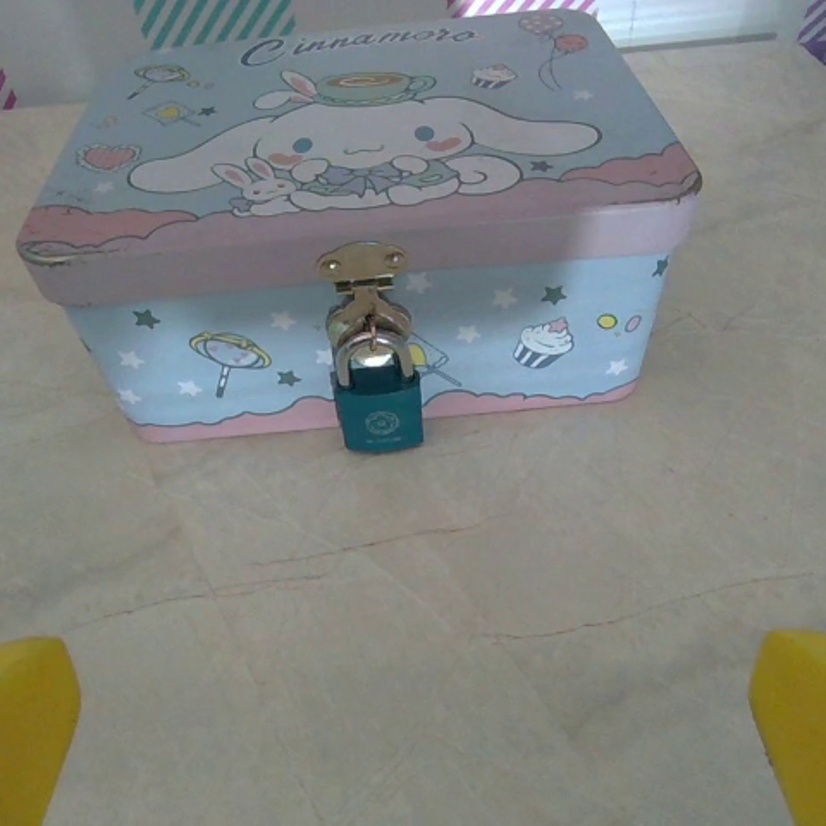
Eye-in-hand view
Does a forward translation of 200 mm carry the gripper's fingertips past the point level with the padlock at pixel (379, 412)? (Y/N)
Y

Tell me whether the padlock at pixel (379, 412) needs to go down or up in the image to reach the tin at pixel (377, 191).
up

